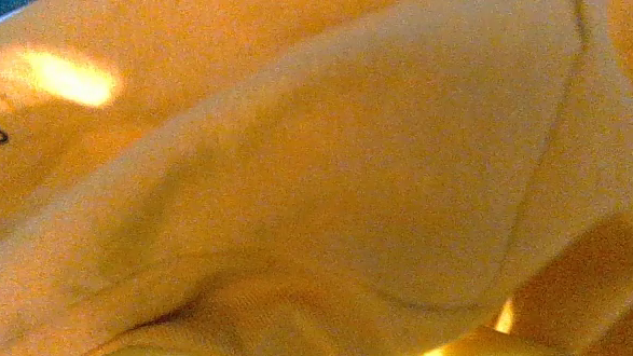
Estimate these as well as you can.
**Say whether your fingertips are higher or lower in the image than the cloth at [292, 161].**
Lower.

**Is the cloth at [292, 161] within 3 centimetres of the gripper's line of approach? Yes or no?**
No.

